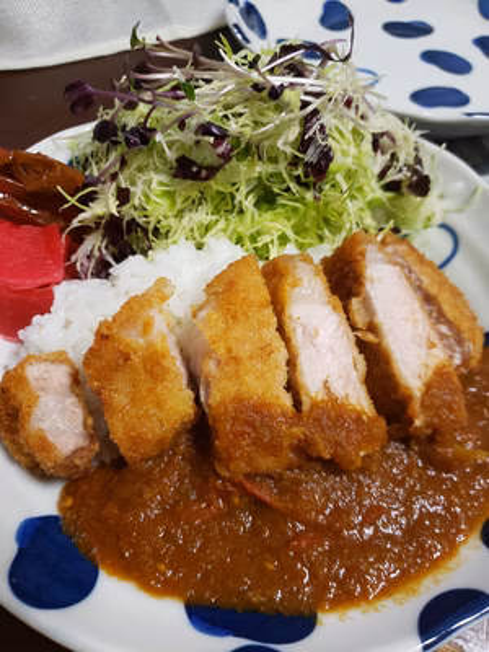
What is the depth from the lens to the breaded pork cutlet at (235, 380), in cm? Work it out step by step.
Edge pixels: (219, 273), (274, 472)
Actual size across the view: about 7.7 cm
Size in the image = sqrt((274 - 219)^2 + (472 - 273)^2) = 206 px
Focal length: about 490 px
Depth = focal length * actual size / size in the image = 490 * 7.7 / 206 = 18.3 cm
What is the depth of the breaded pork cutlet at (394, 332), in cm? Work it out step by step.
Edge pixels: (357, 232), (432, 434)
Actual size across the view: about 8.6 cm
Size in the image = sqrt((432 - 357)^2 + (434 - 232)^2) = 215 px
Depth = focal length * actual size / size in the image = 490 * 8.6 / 215 = 19.6 cm
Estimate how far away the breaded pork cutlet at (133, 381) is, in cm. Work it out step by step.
Edge pixels: (126, 301), (156, 455)
Actual size across the view: about 5.8 cm
Size in the image = sqrt((156 - 126)^2 + (455 - 301)^2) = 157 px
Depth = focal length * actual size / size in the image = 490 * 5.8 / 157 = 18.1 cm
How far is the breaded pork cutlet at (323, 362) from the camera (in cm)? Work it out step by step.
Edge pixels: (286, 254), (355, 467)
Actual size across the view: about 8.3 cm
Size in the image = sqrt((355 - 286)^2 + (467 - 254)^2) = 224 px
Depth = focal length * actual size / size in the image = 490 * 8.3 / 224 = 18.2 cm
